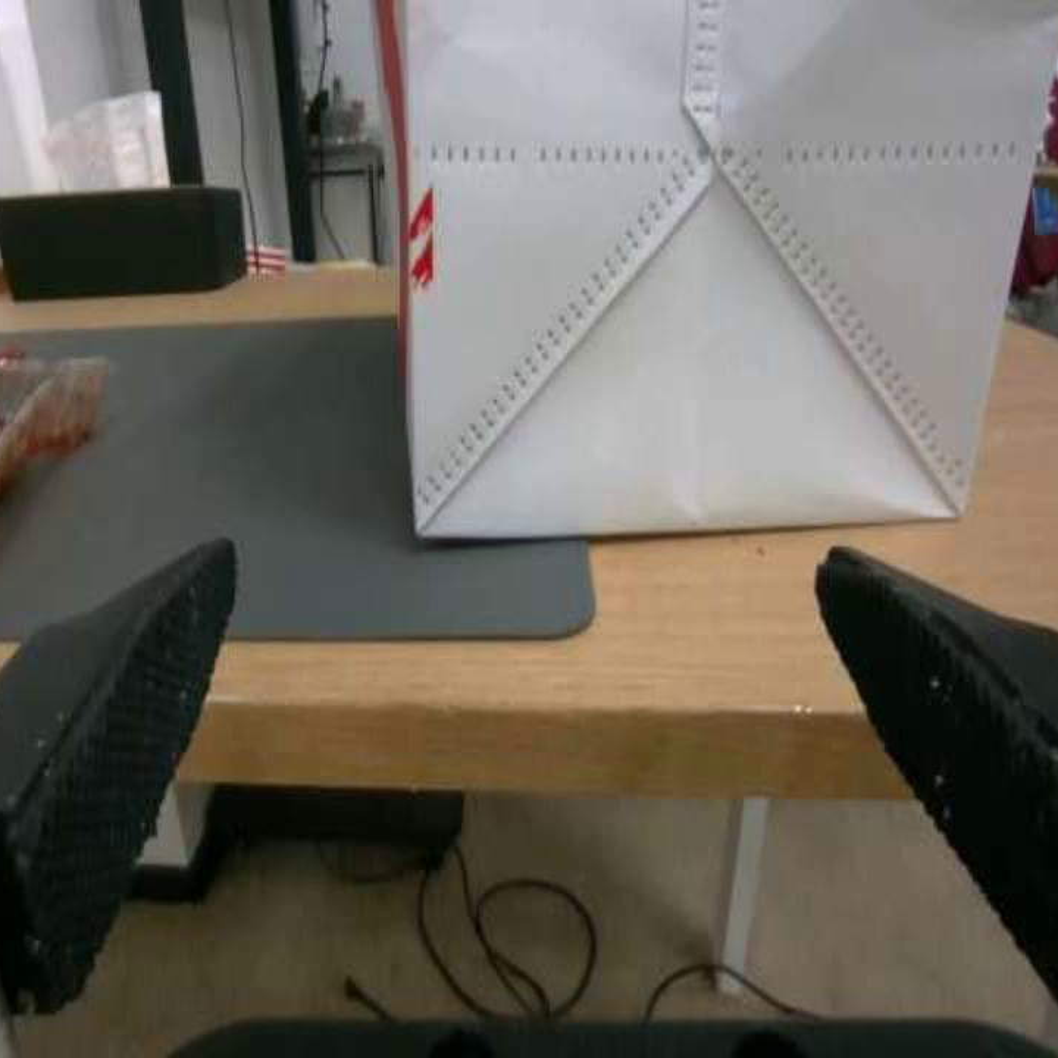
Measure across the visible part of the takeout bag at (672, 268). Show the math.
Actual size ≈ 20.0 cm
Edges: (400, 268), (1010, 268)
Size in pixels = 1010 − 400 = 610 px
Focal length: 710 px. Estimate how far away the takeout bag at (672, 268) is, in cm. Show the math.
Depth = focal length × actual size ÷ size in pixels = 710 × 20.0 ÷ 610 = 23.3 cm
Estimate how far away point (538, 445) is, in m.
0.234
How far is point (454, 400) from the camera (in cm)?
22.9
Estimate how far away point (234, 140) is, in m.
1.041
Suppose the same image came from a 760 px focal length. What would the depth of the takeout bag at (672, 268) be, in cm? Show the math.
Depth = focal length × actual size ÷ size in pixels = 760 × 20.0 ÷ 610 = 24.9 cm
